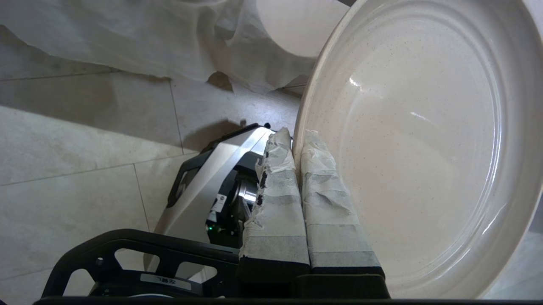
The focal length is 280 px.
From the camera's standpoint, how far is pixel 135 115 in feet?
3.135

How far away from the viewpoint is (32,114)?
33.09 inches

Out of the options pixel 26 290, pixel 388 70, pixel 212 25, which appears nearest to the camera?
pixel 388 70

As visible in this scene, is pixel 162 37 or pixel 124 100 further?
pixel 124 100

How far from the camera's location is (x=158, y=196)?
40.45 inches

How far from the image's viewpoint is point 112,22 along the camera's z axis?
53.6cm

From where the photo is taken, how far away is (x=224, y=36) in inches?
22.93

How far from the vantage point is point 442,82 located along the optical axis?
17.5 centimetres

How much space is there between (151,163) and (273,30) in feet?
2.270

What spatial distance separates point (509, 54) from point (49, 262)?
1253mm

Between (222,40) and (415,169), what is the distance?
0.530 metres

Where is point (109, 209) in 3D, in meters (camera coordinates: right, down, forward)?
(-0.595, 0.199, 0.962)

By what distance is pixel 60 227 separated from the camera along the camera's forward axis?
907mm

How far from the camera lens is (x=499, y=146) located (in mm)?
189

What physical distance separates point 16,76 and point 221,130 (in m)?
0.648

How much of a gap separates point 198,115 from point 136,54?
44.9 cm

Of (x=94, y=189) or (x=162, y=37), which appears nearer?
(x=162, y=37)

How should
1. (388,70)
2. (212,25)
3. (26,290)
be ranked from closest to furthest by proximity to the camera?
(388,70) < (212,25) < (26,290)

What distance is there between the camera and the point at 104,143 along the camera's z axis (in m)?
0.928

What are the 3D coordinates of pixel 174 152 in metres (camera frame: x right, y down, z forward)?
(-0.385, -0.005, 1.033)

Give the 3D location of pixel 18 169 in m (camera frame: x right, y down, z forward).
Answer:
(-0.821, 0.051, 0.854)

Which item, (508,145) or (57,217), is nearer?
(508,145)

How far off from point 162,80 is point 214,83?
186 millimetres
